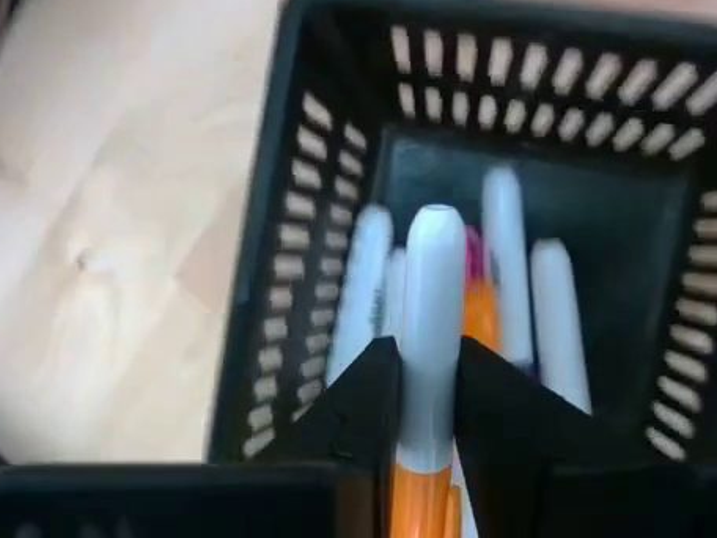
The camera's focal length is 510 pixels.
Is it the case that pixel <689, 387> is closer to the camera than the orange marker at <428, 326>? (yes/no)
no
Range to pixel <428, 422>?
3.5 inches
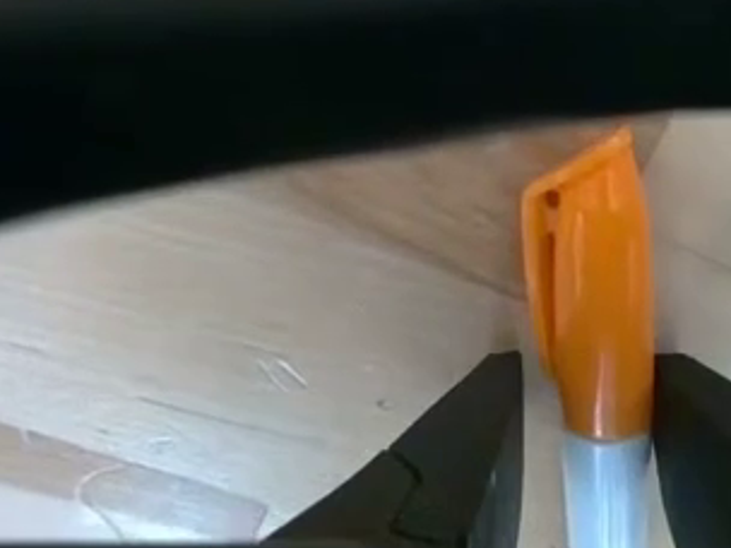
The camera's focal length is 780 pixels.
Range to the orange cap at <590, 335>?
3.4 inches
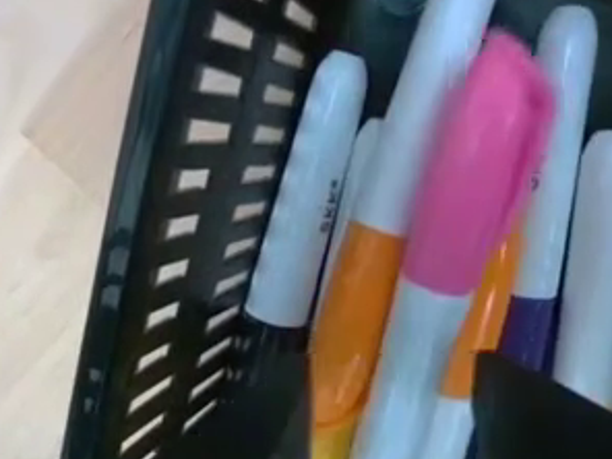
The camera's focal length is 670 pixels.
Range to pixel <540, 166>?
4.4 inches
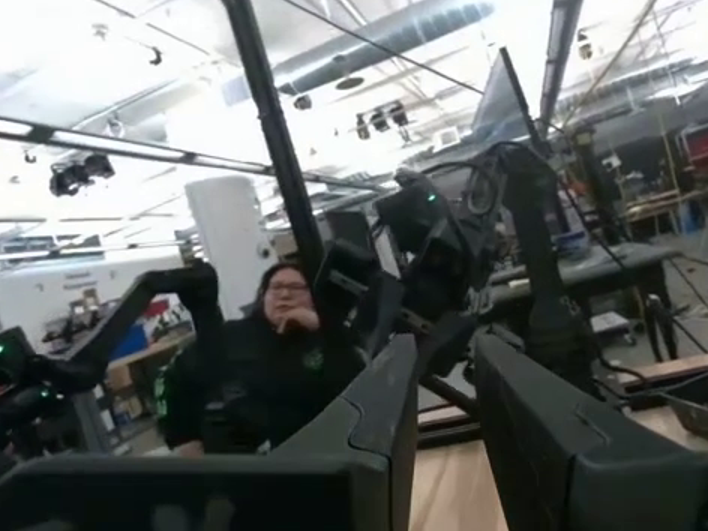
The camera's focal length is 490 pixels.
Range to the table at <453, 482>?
25.8 inches
